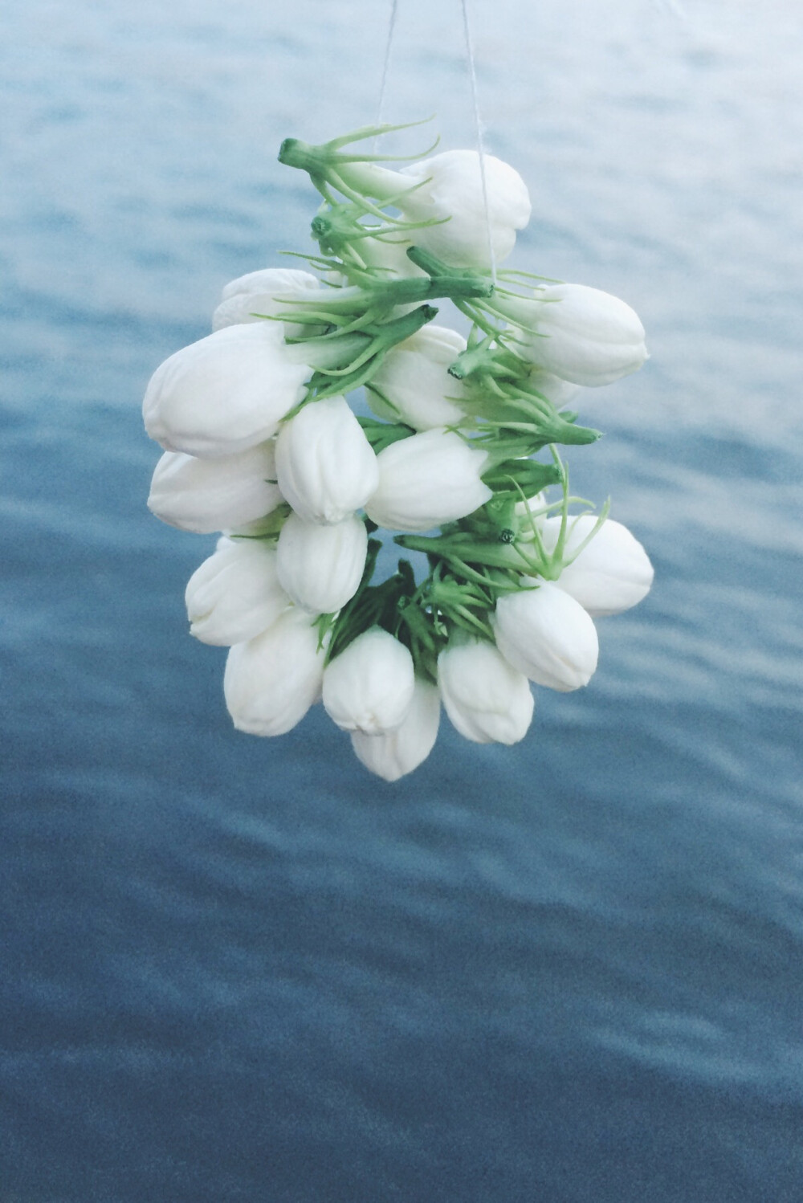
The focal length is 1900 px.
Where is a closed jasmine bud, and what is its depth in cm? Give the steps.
Location: (430, 195)
Edge pixels: (282, 147), (522, 226)
Apparent size = sqrt((522 - 282)^2 + (226 - 147)^2) = 253 px
Actual size: about 2.4 cm
Distance from the camera = focal length * actual size / apparent size = 1900 * 2.4 / 253 = 18.0 cm
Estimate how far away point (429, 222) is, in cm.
17.8
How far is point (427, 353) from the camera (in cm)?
18.7
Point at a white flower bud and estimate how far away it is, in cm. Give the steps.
Location: (224, 391)
Edge pixels: (147, 430), (292, 357)
Apparent size = sqrt((292 - 147)^2 + (430 - 357)^2) = 162 px
Actual size: about 1.5 cm
Distance from the camera = focal length * actual size / apparent size = 1900 * 1.5 / 162 = 17.6 cm
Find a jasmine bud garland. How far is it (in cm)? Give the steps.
Location: (398, 463)
Edge pixels: (389, 127), (393, 776)
Apparent size = sqrt((393 - 389)^2 + (776 - 127)^2) = 649 px
Actual size: about 6.3 cm
Distance from the camera = focal length * actual size / apparent size = 1900 * 6.3 / 649 = 18.4 cm
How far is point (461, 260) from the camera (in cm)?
18.3
